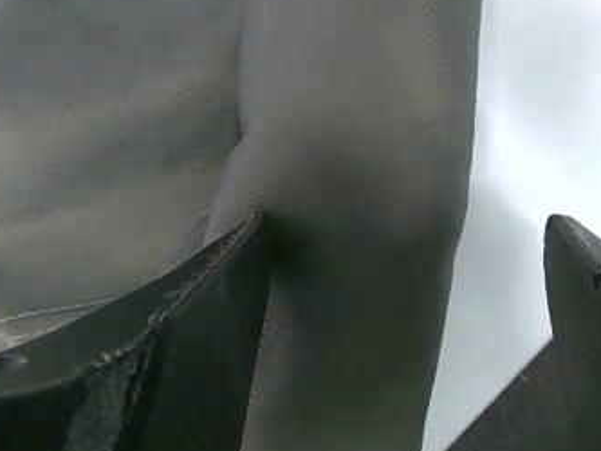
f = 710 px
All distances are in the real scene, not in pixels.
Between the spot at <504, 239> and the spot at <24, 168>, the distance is 12 cm.
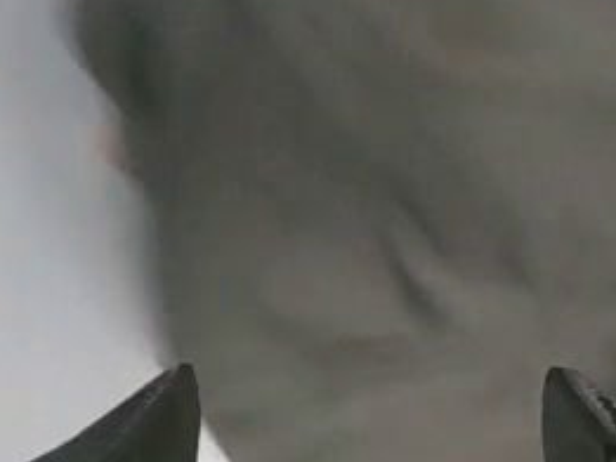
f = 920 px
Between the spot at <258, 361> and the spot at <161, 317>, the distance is 3 cm.
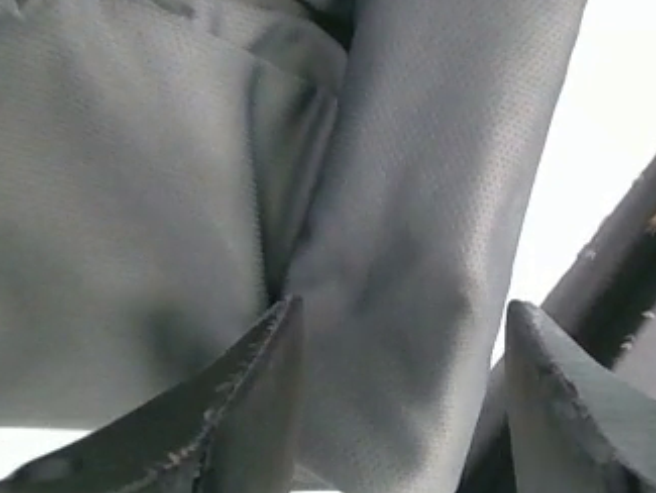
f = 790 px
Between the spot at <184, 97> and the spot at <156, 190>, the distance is 2 cm.
